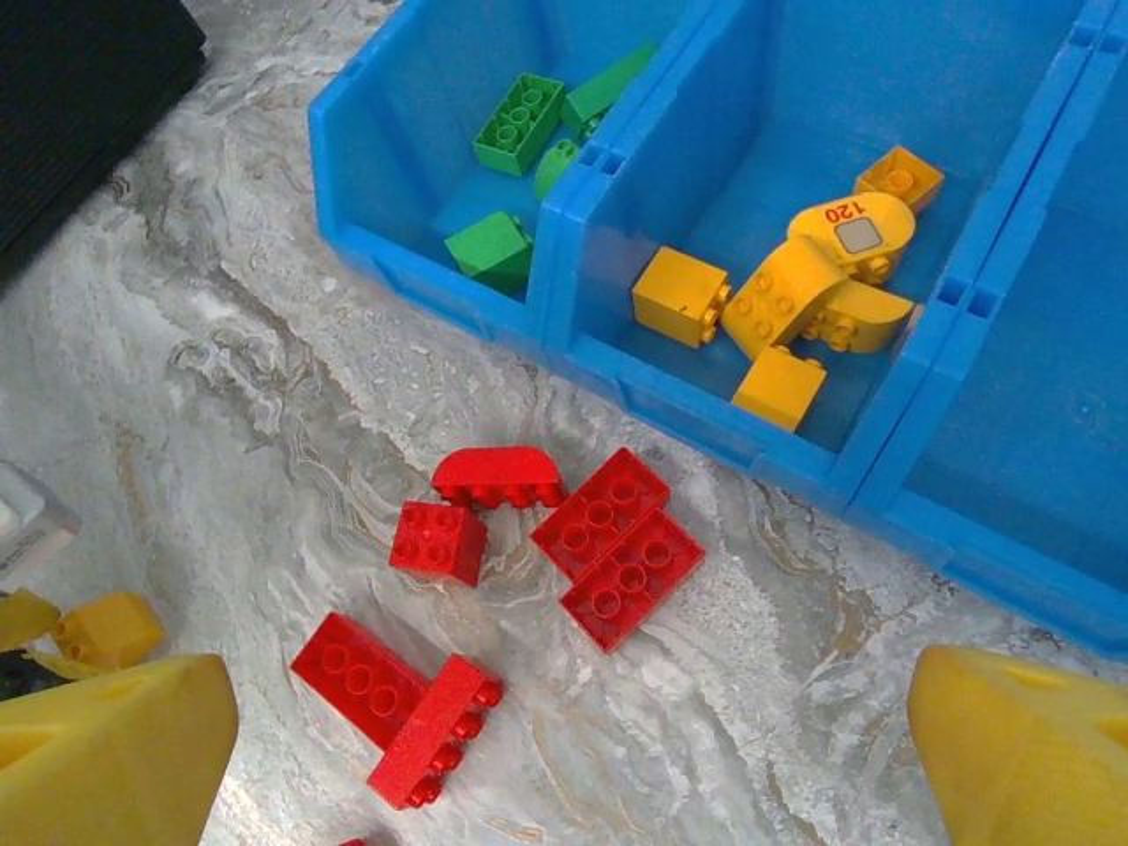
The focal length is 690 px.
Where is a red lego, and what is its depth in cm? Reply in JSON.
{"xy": [624, 489], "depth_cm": 33.3}
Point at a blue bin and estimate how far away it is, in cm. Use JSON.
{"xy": [996, 480], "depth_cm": 32.1}
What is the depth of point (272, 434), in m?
0.399
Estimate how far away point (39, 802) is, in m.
0.062
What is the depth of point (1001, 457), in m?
0.324
